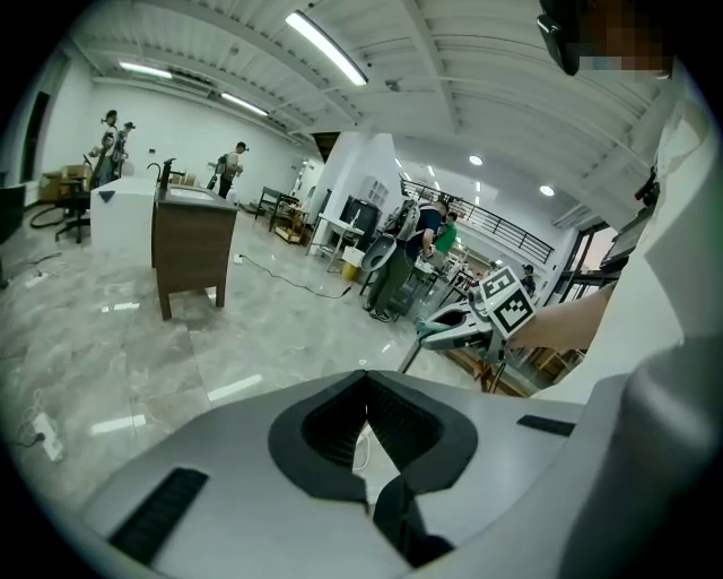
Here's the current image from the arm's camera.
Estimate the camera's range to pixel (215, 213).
Approximately 718 millimeters.
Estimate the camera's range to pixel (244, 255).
Approximately 1894 millimeters.
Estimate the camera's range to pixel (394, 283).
Approximately 1864 millimeters.
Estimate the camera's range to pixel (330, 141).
Approximately 3447 millimeters.
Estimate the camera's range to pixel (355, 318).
Approximately 1803 millimeters.
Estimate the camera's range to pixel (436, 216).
Approximately 1532 millimeters.
